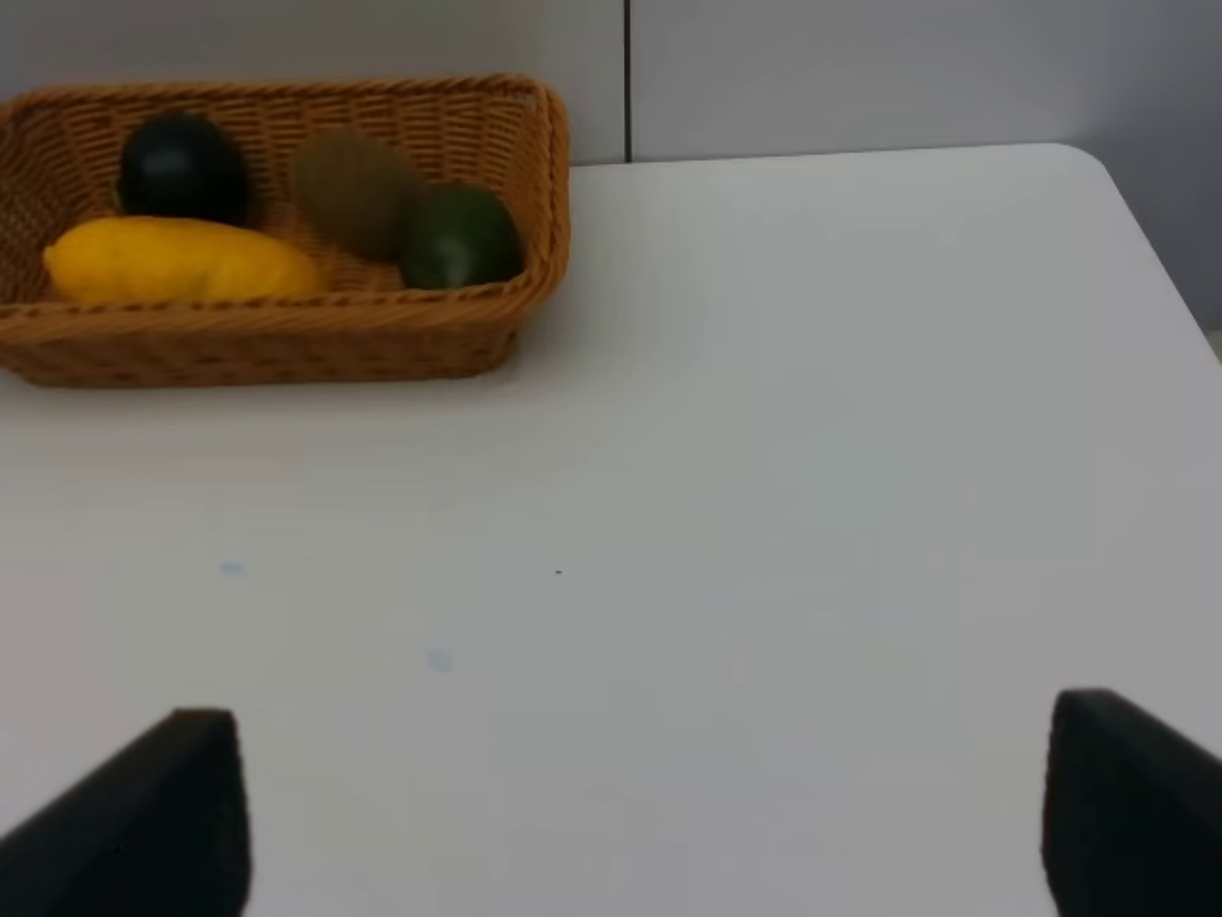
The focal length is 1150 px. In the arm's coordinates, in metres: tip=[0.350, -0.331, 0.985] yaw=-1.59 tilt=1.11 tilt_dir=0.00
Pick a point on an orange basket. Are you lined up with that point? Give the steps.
Orange basket: pixel (270, 342)
Spot straight below the gripper: below the image
Error right in the image ≈ -0.154 m
Error up in the image ≈ 0.297 m
Image right, in the arm's axes = (cos(yaw), sin(yaw)) = (cos(-1.59), sin(-1.59)) = (-0.019, -1.000)
Image up, in the arm's axes = (-sin(yaw), cos(yaw)) = (1.000, -0.019)
Move = error right * image right + error up * image up = -0.154 * (-0.019, -1.000) + 0.297 * (1.000, -0.019) = (0.300, 0.148) m
New position = tip + move = (0.350, -0.331) + (0.300, 0.148) = (0.650, -0.183) m
Length of the move = sqrt(0.300^2 + 0.148^2) = 0.335 m
Lined up (within 0.02 m)? 0.335 >= 0.02, so no
